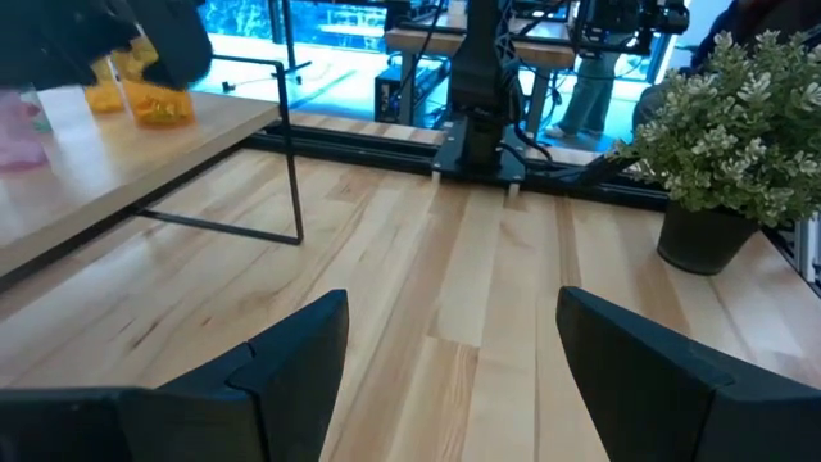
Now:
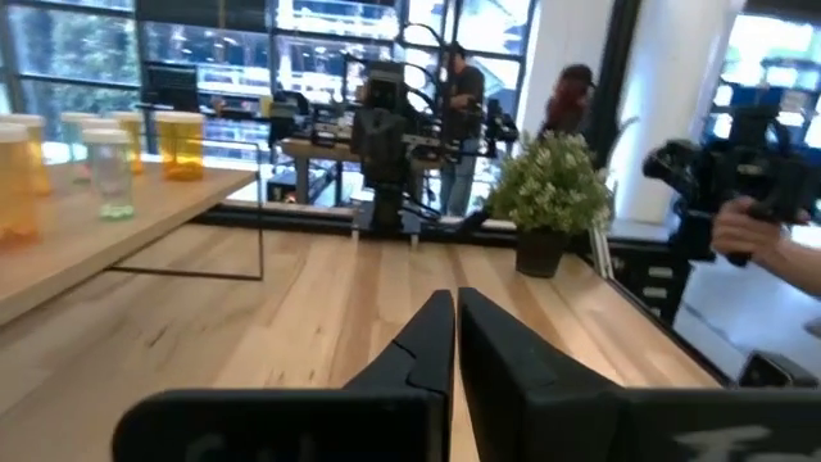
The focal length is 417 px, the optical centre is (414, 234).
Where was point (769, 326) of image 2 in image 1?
out of view
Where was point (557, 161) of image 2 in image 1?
[781, 95]
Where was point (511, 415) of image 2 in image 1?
on the gripper
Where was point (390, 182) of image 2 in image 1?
[485, 110]
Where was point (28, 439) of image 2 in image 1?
out of view
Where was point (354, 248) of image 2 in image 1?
[431, 197]
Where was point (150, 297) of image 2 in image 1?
[166, 261]
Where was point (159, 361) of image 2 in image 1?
[135, 375]
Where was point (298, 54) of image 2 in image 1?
out of view
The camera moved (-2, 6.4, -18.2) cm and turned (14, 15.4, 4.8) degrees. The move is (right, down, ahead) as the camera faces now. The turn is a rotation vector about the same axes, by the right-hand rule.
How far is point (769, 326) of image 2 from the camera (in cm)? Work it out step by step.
Same point in image 1: out of view, so can't triangulate
Estimated depth ≈ 256.0 cm
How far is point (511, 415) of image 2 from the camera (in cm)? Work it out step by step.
Same point in image 1: it moves with the camera, so can't triangulate
Estimated depth ≈ 6.3 cm
